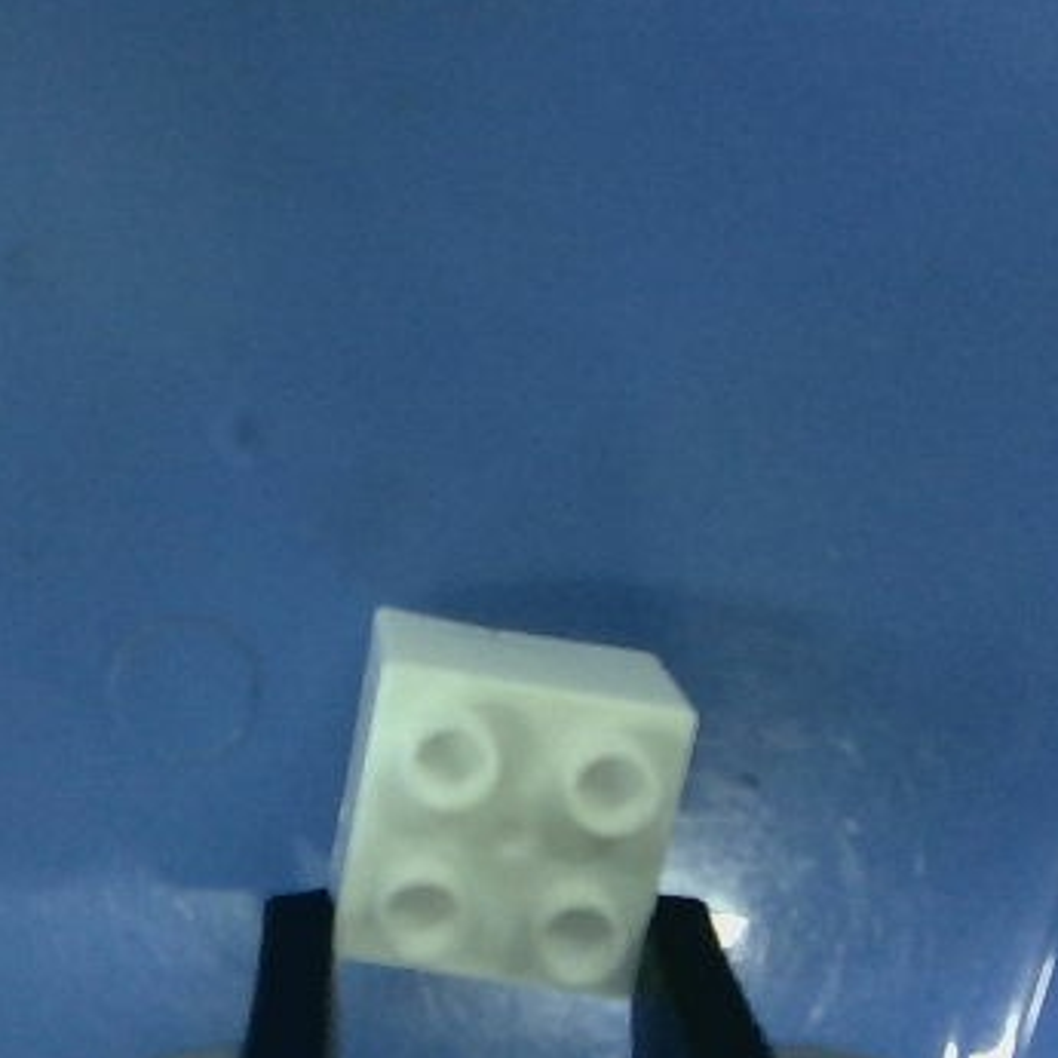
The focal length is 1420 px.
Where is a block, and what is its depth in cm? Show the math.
Position in the image: (519, 762)
Edges: (483, 977), (541, 639)
Size in the image = sqrt((541 - 483)^2 + (977 - 639)^2) = 343 px
Physical size: about 3.5 cm
Depth = focal length * physical size / size in the image = 1420 * 3.5 / 343 = 14.5 cm
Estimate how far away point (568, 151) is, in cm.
15.7
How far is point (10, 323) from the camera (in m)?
0.154
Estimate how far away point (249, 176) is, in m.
0.154
